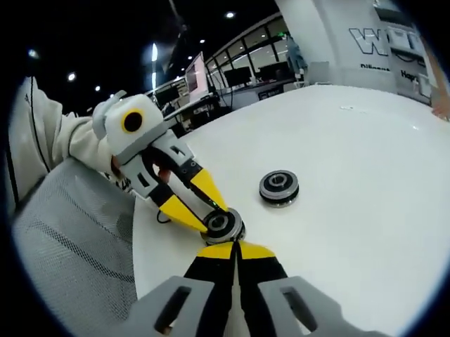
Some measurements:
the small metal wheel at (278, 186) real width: 4.0 cm.
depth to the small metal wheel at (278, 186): 14.0 cm.
